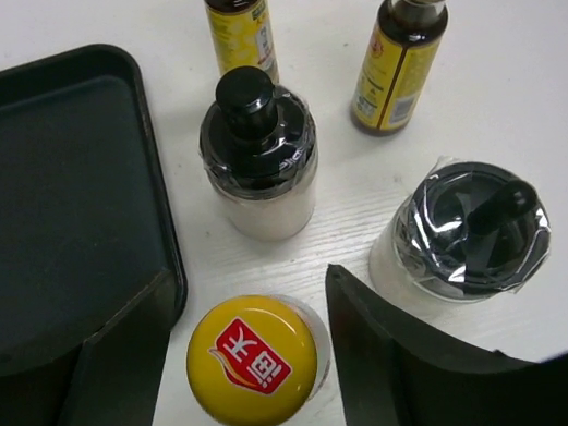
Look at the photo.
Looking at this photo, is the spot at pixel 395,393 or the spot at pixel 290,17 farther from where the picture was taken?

The spot at pixel 290,17

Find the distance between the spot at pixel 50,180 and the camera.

328 mm

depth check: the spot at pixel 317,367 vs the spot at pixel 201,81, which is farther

The spot at pixel 201,81

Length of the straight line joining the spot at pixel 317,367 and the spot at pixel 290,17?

326 mm

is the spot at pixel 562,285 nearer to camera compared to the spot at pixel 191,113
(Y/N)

Y

